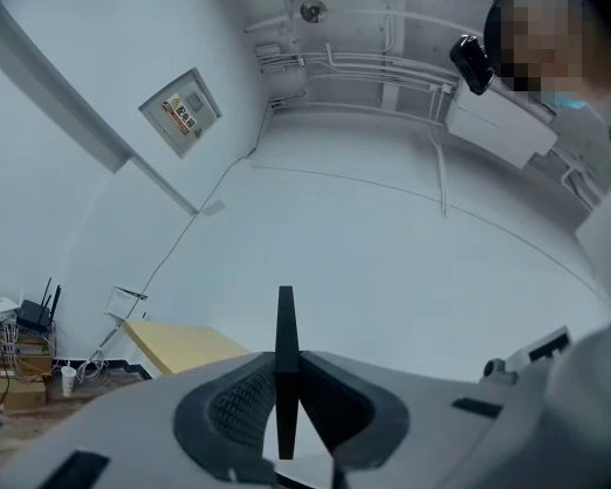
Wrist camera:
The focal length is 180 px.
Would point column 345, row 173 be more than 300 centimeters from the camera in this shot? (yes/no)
no
